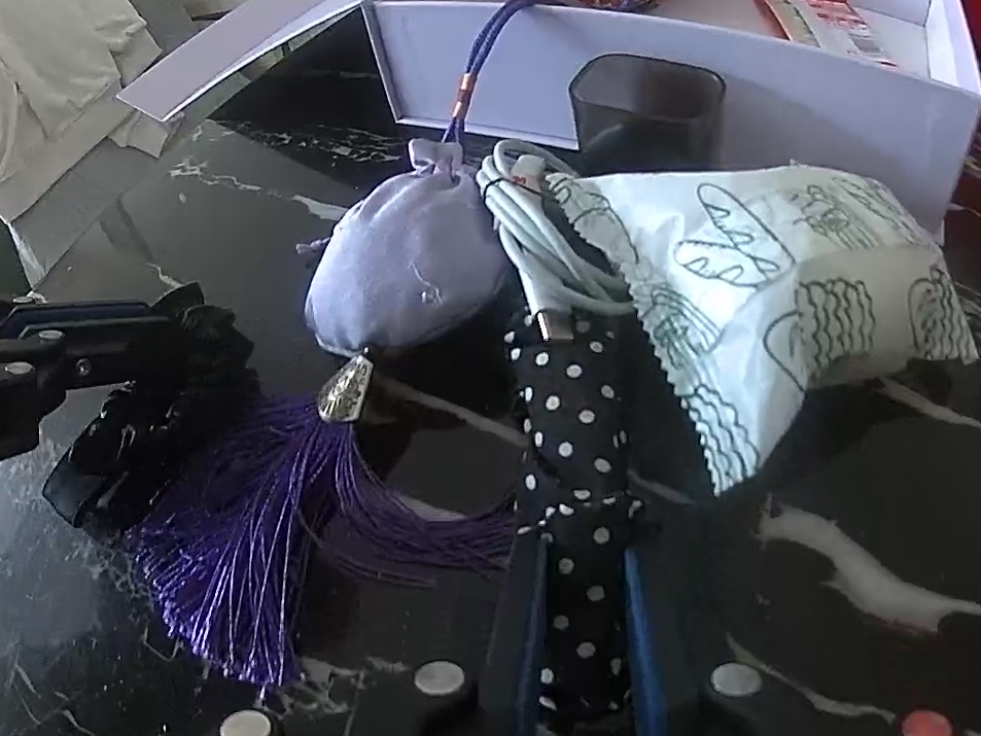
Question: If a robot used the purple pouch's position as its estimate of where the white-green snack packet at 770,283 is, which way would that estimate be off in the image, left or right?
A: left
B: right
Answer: A

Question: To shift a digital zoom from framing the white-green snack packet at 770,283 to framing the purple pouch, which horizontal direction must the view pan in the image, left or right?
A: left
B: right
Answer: A

